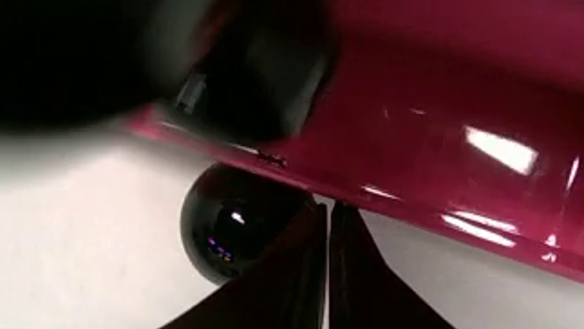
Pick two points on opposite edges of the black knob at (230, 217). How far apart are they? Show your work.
Real size ≈ 2.5 cm
Endpoints: (190, 257), (269, 180)
Size in pixels = √((269 − 190)² + (257 − 180)²) = 110 px
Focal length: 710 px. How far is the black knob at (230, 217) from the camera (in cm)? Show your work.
Distance from the camera = focal length × real size / size in pixels = 710 × 2.5 / 110 = 16.1 cm
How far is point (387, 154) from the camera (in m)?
0.182
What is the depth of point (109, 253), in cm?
19.3
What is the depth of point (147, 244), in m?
0.192
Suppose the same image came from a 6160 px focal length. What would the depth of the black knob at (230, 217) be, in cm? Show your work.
Distance from the camera = focal length × real size / size in pixels = 6160 × 2.5 / 110 = 140.0 cm
